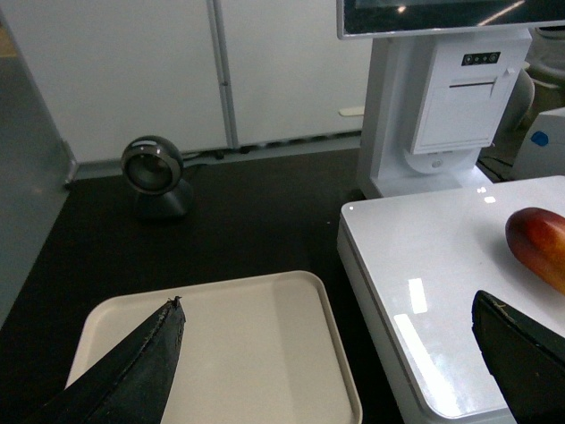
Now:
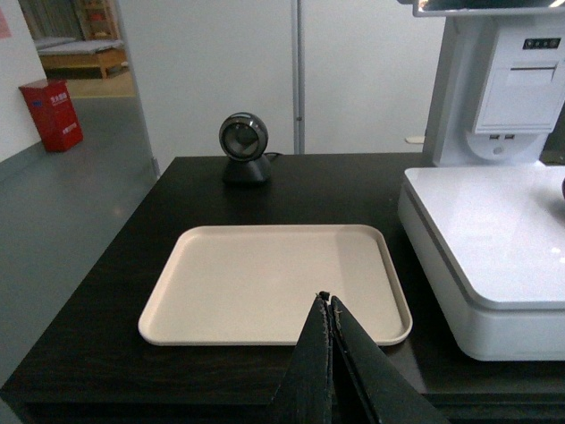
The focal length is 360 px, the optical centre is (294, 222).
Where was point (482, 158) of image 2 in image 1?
[421, 173]
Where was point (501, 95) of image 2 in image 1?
[439, 114]
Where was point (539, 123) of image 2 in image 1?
[477, 139]
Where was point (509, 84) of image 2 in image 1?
[447, 102]
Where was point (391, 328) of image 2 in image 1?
[340, 419]
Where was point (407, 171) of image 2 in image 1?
[343, 207]
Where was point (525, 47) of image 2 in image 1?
[464, 63]
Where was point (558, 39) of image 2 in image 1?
[497, 53]
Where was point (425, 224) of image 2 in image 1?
[367, 288]
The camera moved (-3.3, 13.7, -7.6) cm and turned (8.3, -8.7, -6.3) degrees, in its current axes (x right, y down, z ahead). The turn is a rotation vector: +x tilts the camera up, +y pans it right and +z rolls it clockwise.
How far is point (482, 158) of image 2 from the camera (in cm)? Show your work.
In image 1: (421, 173)
Lens distortion: small
Without the rotation = (421, 173) rotated by (-8.3, 8.7, 6.3) degrees = (487, 242)
Parallax in y = 242 - 158 = 84 px
Pixels from centre = 242 - 222 = 20 px
Depth = (focal length * move down - pixels from centre * move ahead) / parallax = (360 * 13.7 - 20 * (-7.6)) / 84 = (4932 - (-152)) / 84 = 5084 / 84 = 60.5 cm
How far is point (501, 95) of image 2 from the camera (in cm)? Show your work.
In image 1: (439, 114)
Lens distortion: small
Without the rotation = (439, 114) rotated by (-8.3, 8.7, 6.3) degrees = (510, 183)
Parallax in y = 183 - 95 = 88 px
Pixels from centre = 183 - 222 = -39 px
Depth = (focal length * move down - pixels from centre * move ahead) / parallax = (360 * 13.7 - (-39) * (-7.6)) / 88 = (4932 - 296.4) / 88 = 4635.6 / 88 = 52.7 cm
